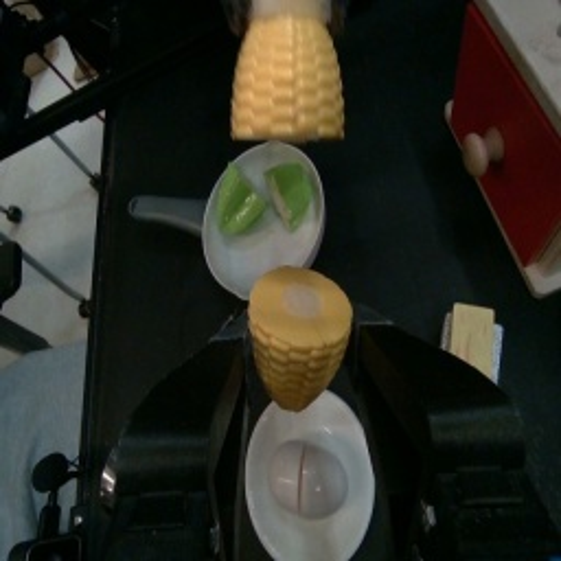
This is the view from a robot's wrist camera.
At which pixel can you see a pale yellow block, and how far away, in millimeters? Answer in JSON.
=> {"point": [470, 338], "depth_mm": 254}
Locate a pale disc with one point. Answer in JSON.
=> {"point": [305, 474]}
